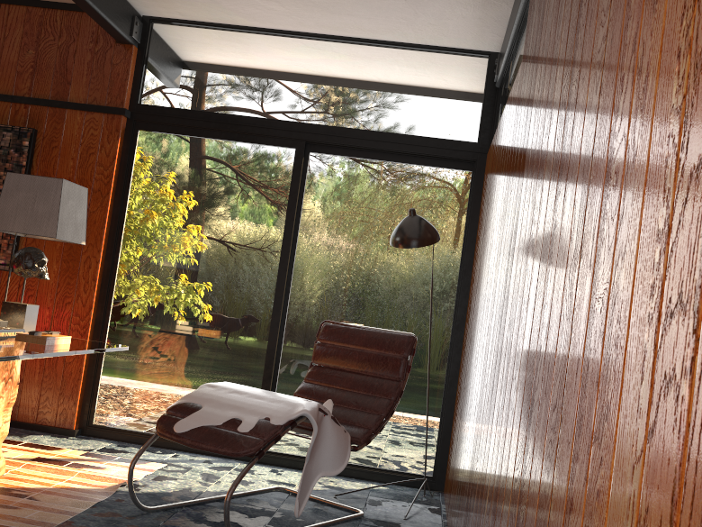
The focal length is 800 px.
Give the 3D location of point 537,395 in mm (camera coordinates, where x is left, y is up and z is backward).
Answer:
(-359, -254, -1533)

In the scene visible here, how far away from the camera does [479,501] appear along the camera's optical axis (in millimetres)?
2410

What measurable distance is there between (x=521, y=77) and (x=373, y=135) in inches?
74.1

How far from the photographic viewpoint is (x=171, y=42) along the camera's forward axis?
4913mm

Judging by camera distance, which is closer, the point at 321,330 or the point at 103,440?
the point at 321,330

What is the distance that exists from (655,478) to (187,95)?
14.7 ft

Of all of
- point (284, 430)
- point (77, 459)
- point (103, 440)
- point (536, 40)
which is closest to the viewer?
point (536, 40)

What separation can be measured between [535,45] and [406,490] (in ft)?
9.07

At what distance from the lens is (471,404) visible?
10.8 ft

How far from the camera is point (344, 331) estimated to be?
420cm

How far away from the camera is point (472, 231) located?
15.2 feet

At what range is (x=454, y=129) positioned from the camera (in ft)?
15.5

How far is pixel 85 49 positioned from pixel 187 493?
2.77 meters

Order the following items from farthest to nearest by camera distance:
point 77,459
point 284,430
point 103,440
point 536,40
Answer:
point 103,440 → point 77,459 → point 284,430 → point 536,40

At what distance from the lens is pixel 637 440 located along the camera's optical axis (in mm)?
823

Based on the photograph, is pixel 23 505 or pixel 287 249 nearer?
pixel 23 505

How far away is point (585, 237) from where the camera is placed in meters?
1.26

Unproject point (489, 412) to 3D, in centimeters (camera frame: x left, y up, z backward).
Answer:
(-43, -46, -247)

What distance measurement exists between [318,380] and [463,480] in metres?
1.18

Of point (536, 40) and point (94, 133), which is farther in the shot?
point (94, 133)

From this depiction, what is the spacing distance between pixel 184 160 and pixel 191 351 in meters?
1.15

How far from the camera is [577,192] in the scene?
54.6 inches

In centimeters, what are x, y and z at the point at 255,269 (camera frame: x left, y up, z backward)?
(57, -4, -476)
